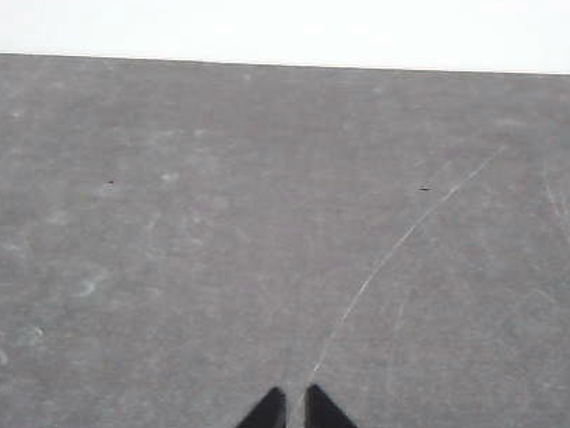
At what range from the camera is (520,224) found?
16.86 inches

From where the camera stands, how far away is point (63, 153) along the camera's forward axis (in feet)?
1.591

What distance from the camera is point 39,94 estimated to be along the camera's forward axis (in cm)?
58.9

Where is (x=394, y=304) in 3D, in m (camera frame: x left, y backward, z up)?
(-0.060, -0.343, -0.050)

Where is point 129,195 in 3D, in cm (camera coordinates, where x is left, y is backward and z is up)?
(10.6, -43.3, 1.3)

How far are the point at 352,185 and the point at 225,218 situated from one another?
105 mm

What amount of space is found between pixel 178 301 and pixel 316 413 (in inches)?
9.40

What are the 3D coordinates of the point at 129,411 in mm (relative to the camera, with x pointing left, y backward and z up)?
(67, -267, -85)

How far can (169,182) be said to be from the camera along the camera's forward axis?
0.453 metres

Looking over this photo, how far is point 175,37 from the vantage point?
687 millimetres

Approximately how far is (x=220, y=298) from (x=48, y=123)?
277 mm

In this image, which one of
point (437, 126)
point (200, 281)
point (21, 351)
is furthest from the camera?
point (437, 126)

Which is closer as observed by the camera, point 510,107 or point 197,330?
point 197,330

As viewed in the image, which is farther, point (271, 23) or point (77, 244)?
point (271, 23)

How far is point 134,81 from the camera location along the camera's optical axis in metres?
0.635

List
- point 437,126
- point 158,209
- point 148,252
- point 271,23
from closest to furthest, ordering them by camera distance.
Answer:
point 148,252 → point 158,209 → point 437,126 → point 271,23

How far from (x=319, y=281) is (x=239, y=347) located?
72 millimetres

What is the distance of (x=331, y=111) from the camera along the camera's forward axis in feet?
1.961

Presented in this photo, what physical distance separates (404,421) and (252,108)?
382 mm

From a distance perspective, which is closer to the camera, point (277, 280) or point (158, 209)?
point (277, 280)

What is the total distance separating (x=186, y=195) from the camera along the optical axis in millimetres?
438

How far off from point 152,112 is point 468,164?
0.275m

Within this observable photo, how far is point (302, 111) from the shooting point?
0.593m
